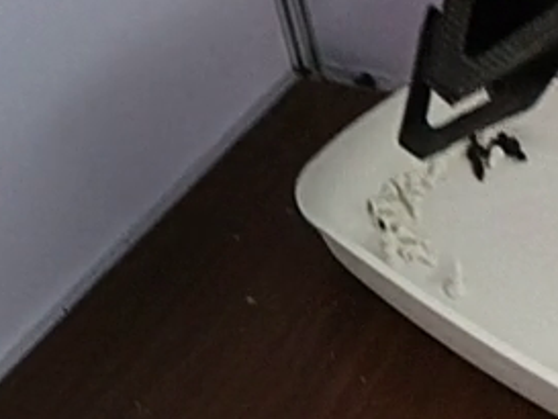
**How far is the surface at (109, 174) from me, looking through this camera? Answer in millimeters.**
695 mm

**Determine whether the surface at (526, 215) is positioned at a distance of less than 1000 mm from the camera. True or false?**
true

**Tell me the distance from the viewpoint to the surface at (272, 158). Answer in millimeters.**
758 mm

**Which is farther out, the surface at (25, 362) or the surface at (213, 19)?**
the surface at (213, 19)

**I'm trying to figure out how much farther back the surface at (158, 84) is than the surface at (536, 270). Any idea? Answer in millimeters.**
163 mm

**dist the surface at (272, 158) to the surface at (158, 84)? Answer in millimeters.**
149 mm

